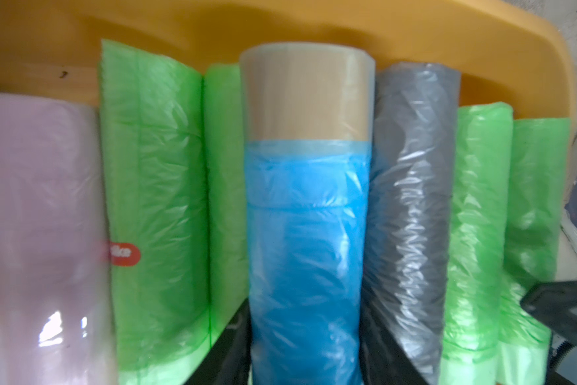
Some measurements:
Which direction, left or right, aligns the end effector with the green roll at [154, 180]? -> left
How far to go forward till I'm level with the grey roll at [411, 194] in millimetres? No need to be exact. Digits only. -> 11
How much more must the gripper move forward for its fingers to be level with the green roll at [154, 180] in millimetres? No need to be exact. Digits only. -> 17
What is the Euclidean distance from the gripper fingertips to the tray at [342, 18] in millimetres? No need to be exact. Digits only. -> 118
Is the grey roll at [411, 194] to your left, gripper-wise? -> no
Quick one: in the hand's frame, is the grey roll at [411, 194] up or down from the tool line, and how far in millimetres? No need to be exact. Digits only. Positive means down. -> -45
